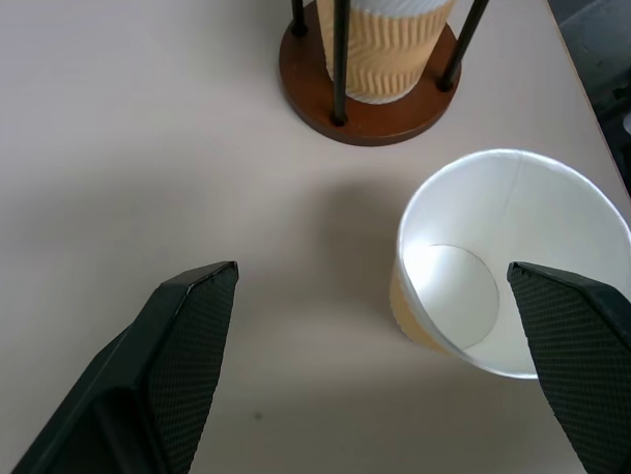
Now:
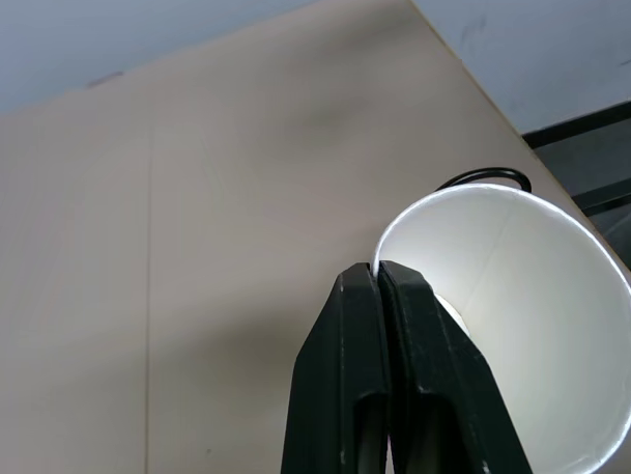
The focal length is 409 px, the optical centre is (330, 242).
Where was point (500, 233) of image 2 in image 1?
moved
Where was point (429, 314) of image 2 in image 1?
on the gripper
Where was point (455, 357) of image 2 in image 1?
on the gripper
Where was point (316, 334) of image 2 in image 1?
on the gripper
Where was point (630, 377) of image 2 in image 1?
on the gripper
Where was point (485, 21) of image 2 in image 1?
out of view
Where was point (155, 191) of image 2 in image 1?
out of view
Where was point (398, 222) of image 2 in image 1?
moved
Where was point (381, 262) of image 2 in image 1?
on the gripper
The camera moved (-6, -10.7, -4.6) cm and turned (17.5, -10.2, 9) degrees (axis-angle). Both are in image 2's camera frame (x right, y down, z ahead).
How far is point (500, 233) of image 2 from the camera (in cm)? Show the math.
In image 1: it moved, so can't triangulate
Depth ~ 11.9 cm
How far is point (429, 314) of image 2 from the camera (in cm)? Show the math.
In image 1: it moves with the camera, so can't triangulate
Depth ~ 7.0 cm
